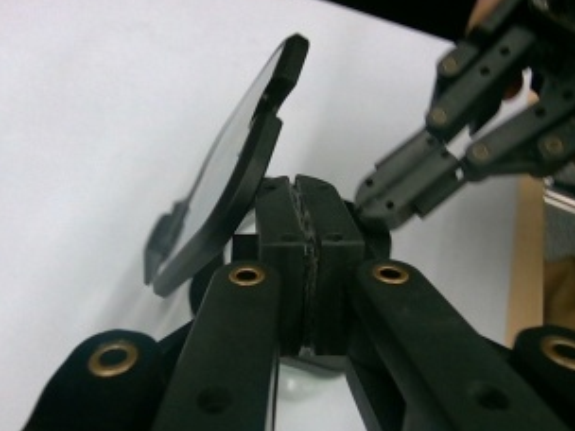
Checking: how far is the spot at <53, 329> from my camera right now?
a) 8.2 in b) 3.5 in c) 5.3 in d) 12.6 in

a)

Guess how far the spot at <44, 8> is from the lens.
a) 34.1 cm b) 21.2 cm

a)

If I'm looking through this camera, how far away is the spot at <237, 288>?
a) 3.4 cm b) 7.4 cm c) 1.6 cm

b)

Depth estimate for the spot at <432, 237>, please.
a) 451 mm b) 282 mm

b)

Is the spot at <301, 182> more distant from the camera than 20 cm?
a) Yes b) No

b)

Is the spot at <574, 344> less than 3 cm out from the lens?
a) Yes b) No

b)

